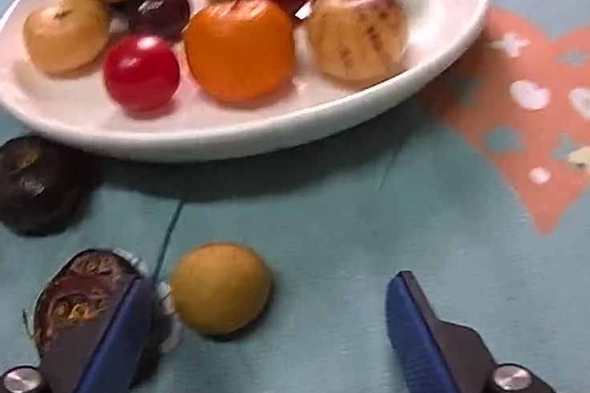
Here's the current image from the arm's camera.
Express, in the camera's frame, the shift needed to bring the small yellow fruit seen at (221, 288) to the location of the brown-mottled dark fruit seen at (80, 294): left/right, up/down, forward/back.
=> left: 1.6in, down: 0.1in, back: 0.0in
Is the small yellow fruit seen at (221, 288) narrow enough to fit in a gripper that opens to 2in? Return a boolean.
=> true
